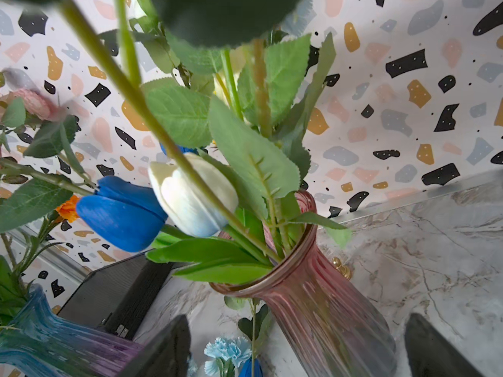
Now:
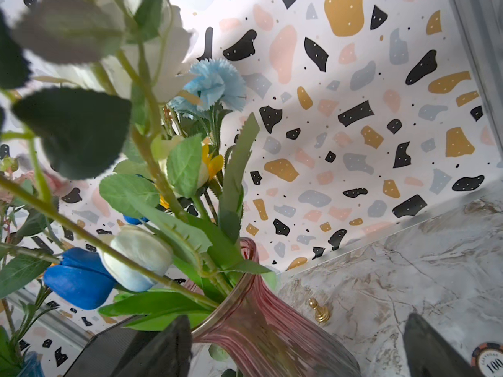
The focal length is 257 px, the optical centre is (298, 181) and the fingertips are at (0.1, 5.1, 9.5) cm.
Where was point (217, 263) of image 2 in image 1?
[283, 213]
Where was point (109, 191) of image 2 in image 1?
[158, 109]
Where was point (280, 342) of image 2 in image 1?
[326, 302]
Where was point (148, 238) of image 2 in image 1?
[216, 173]
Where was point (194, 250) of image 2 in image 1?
[269, 194]
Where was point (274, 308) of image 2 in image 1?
[324, 269]
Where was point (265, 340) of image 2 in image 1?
[314, 299]
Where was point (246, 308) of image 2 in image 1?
[302, 267]
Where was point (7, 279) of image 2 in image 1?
[19, 207]
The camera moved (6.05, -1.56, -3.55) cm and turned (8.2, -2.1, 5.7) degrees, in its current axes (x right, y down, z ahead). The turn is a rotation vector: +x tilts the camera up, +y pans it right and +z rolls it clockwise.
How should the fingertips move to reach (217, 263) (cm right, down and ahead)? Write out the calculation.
Same point in image 1: (283, 213)
Lens distortion: small
Corrected for the turn = (283, 213) rotated by (-8.2, 2.1, -5.7) degrees = (297, 252)
Disparity in x = 297 - 217 = 80 px
Pixels from centre = 297 - 298 = -1 px
Depth = (focal length * move right - pixels from centre * move ahead) / disparity = (257 * 6.05 - (-1) * (-3.55)) / 80 = (1554.85 - 3.55) / 80 = 1551.3 / 80 = 19.4 cm
Right of the camera ~ -6.1 cm
Down from the camera ~ 5.8 cm
Offset = (right, down, depth) - fingertips = (-6.1, 5.8, 19.4) - (0.1, 5.1, 9.5) = (-6.2, 0.7, 9.9) cm
Would the fingertips close on that exact spot? no
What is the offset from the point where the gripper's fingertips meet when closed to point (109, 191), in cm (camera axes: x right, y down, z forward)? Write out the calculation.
Same point in image 1: (158, 109)
Lens distortion: small
Corrected for the turn = (158, 109) rotated by (-8.2, 2.1, -5.7) degrees = (169, 161)
Disparity in x = 169 - 109 = 60 px
Pixels from centre = 169 - 298 = -129 px
Depth = (focal length * move right - pixels from centre * move ahead) / disparity = (257 * 6.05 - (-129) * (-3.55)) / 60 = (1554.85 - 457.95) / 60 = 1096.9 / 60 = 18.3 cm
Right of the camera = (x - centre x) * depth / focal length = (109 - 298) * 18.3 / 257 = -13.5 cm
Down from the camera = (y - centre y) * depth / focal length = (191 - 181) * 18.3 / 257 = 0.7 cm
Offset = (right, down, depth) - fingertips = (-13.5, 0.7, 18.3) - (0.1, 5.1, 9.5) = (-13.6, -4.4, 8.8) cm
Would the fingertips close on that exact spot? no
